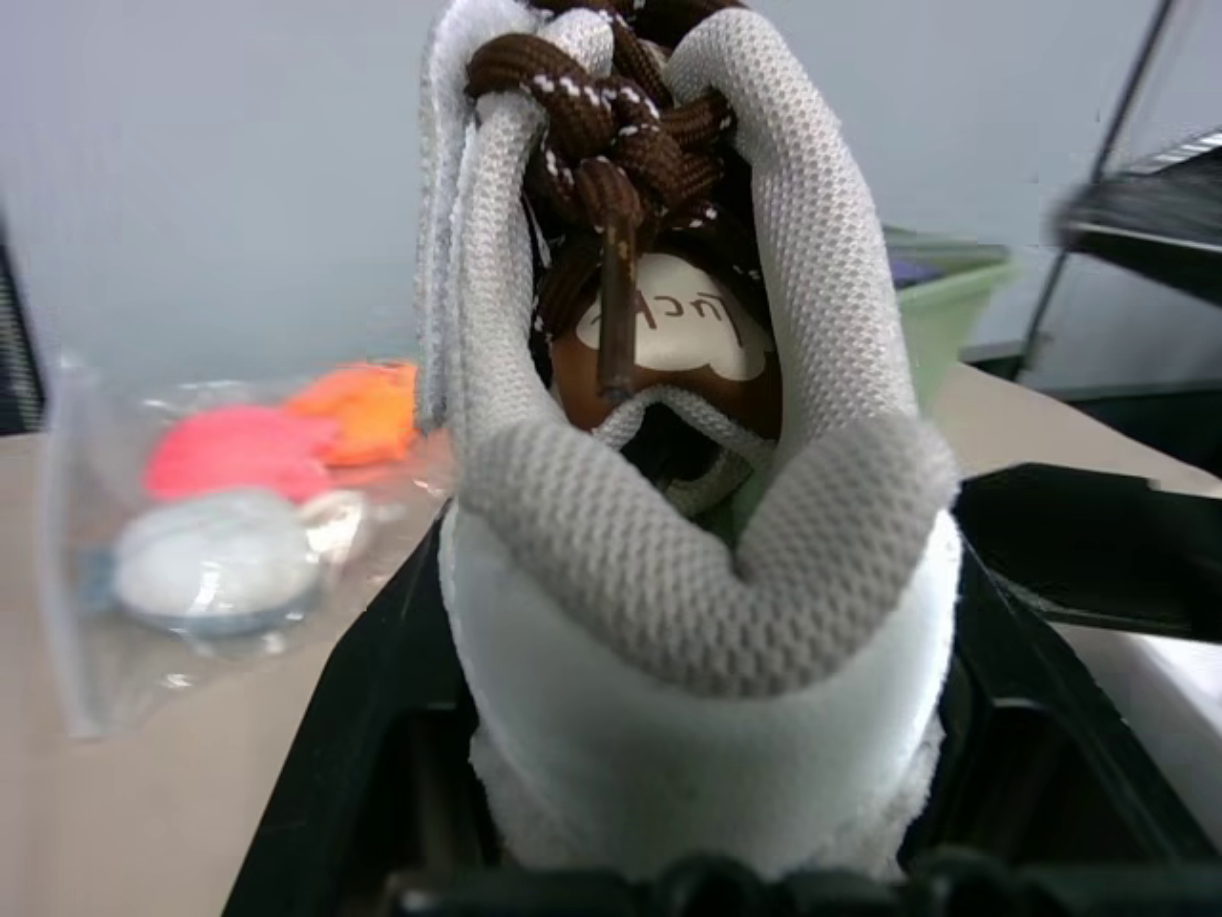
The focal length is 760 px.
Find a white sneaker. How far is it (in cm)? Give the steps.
Position in the image: (684, 692)
Endpoints: (453, 438), (940, 438)
Span in the image = 940 - 453 = 487 px
True span ≈ 4.0 cm
Distance = focal length · true span / span in the image = 760 · 4.0 / 487 = 6.2 cm
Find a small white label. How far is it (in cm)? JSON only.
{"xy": [694, 325], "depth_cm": 7.7}
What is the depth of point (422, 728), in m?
0.06
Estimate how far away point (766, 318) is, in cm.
7.9
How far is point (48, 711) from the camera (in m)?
0.31
